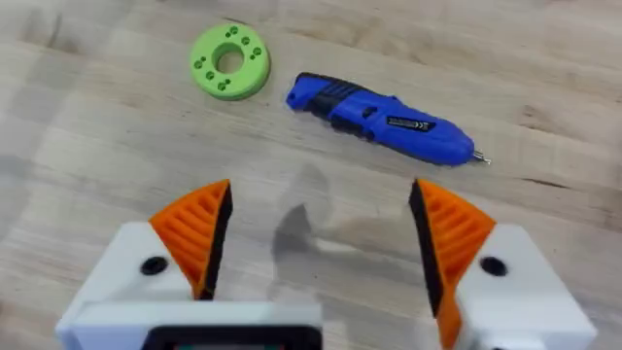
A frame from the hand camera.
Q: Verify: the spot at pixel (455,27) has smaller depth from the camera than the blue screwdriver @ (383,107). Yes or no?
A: no
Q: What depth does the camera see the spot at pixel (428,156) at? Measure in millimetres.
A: I'd estimate 371 millimetres.
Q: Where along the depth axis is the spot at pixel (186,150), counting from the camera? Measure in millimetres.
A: Close to 413 millimetres.
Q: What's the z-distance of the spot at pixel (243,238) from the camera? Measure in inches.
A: The spot at pixel (243,238) sits about 15.6 inches away.
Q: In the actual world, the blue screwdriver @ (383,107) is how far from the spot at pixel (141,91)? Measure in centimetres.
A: Estimated: 28.5 centimetres.
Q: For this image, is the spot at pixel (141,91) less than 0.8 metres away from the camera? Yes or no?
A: yes
